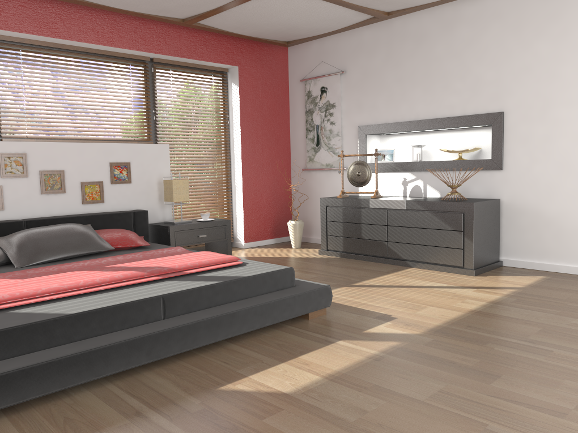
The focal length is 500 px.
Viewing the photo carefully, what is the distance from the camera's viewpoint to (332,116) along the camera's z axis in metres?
5.80

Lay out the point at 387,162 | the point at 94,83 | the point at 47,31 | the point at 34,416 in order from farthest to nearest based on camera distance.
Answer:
the point at 387,162 → the point at 94,83 → the point at 47,31 → the point at 34,416

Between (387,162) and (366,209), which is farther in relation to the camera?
(387,162)

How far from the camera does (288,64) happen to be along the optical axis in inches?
247

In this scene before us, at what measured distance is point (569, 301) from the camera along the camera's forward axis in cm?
331

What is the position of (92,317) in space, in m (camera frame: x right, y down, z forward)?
(-0.88, 0.45, 2.25)

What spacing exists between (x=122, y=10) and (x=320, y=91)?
237 cm

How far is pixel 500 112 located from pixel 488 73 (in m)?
0.37

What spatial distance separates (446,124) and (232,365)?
339cm

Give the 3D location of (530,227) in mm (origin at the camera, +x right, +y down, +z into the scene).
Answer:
(2083, 93, 4334)

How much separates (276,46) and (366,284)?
3.48 m

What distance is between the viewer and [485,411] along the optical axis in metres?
1.87

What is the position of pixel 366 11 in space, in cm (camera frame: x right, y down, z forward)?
(72, -191, 468)

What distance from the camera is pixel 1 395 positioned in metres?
1.87

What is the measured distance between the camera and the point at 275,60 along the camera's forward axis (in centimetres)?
612

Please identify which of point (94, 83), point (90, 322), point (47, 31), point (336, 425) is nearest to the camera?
point (336, 425)

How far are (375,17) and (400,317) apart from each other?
319 cm

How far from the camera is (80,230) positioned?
12.4ft

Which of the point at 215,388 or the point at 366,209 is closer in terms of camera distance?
the point at 215,388

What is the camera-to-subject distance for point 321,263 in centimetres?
486

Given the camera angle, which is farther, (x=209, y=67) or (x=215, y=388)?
(x=209, y=67)

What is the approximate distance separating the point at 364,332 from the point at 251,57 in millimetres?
4050

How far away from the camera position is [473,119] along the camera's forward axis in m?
4.60
